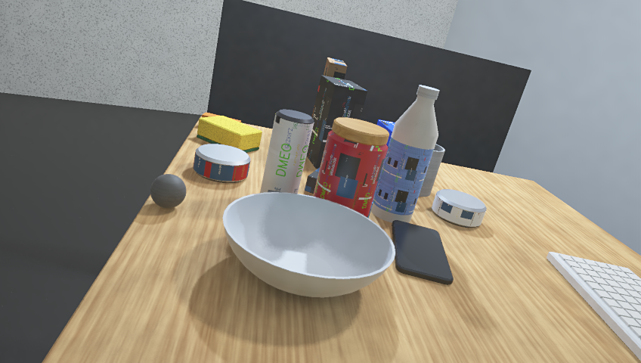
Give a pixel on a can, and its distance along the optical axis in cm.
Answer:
(287, 151), 61.4 cm

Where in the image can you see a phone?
(420, 252)

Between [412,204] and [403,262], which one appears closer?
[403,262]

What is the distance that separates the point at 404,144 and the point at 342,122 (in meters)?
0.119

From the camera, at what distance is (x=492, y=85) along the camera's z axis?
4.206 feet

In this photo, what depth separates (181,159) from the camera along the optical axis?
743 millimetres

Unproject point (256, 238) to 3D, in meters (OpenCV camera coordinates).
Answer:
(-0.073, 0.066, 0.531)

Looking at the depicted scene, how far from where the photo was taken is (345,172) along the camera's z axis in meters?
0.580

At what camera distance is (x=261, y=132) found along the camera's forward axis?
0.868 m

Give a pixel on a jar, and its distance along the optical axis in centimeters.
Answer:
(352, 163), 57.5 centimeters

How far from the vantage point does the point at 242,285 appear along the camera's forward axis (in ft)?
1.516

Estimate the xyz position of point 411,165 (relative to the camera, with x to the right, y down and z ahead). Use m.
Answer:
(0.132, -0.022, 0.669)

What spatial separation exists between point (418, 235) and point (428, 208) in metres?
0.150

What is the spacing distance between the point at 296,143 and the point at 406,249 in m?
0.201

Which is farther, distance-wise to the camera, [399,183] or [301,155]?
[399,183]

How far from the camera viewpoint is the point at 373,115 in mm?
1281

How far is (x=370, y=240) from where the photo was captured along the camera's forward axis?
0.539m

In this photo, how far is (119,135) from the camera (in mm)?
2645

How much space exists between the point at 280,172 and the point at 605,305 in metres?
0.444

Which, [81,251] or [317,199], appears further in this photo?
[81,251]
